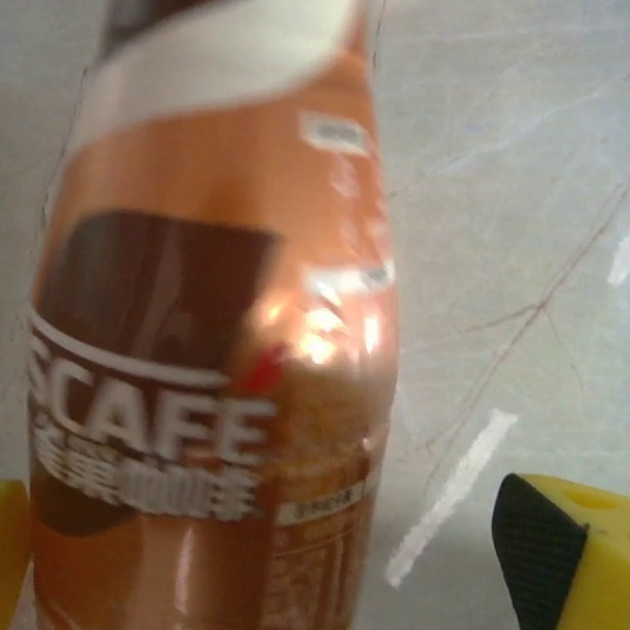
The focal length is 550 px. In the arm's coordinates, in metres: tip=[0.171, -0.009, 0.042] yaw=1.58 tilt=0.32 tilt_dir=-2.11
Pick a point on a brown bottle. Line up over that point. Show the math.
Brown bottle: at (212, 363)
Going straight down, the gripper lands at: (262, 505)
Error right in the image: about -0.001 m
Error up in the image: about 0.034 m
Image right, in the arm's axes = (cos(yaw), sin(yaw)) = (cos(1.58), sin(1.58)) = (-0.009, 1.000)
Image up, in the arm's axes = (-sin(yaw), cos(yaw)) = (-1.000, -0.009)
Move = error right * image right + error up * image up = -0.001 * (-0.009, 1.000) + 0.034 * (-1.000, -0.009) = (-0.034, -0.001) m
Goal = tip + move = (0.171, -0.009) + (-0.034, -0.001) = (0.137, -0.010) m
Distance to move = sqrt((-0.034)^2 + (-0.001)^2) = 0.034 m
Lined up to begin with (within 0.02 m)? 0.034 >= 0.02, so no
